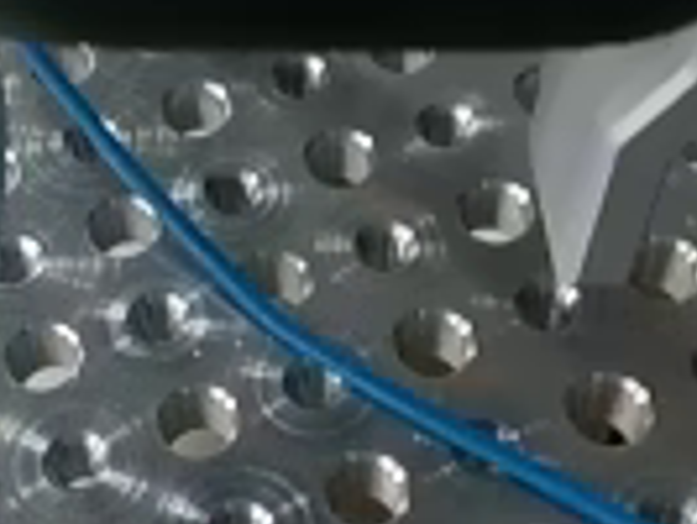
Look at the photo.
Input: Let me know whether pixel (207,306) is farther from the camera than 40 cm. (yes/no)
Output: no
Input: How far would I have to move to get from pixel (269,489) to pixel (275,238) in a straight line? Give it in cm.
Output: 3.3 cm
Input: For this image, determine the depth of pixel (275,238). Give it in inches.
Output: 7.6 in
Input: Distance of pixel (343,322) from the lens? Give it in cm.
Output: 18.6 cm
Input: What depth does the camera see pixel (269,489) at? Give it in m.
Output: 0.174 m
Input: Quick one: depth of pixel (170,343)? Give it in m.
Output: 0.184 m
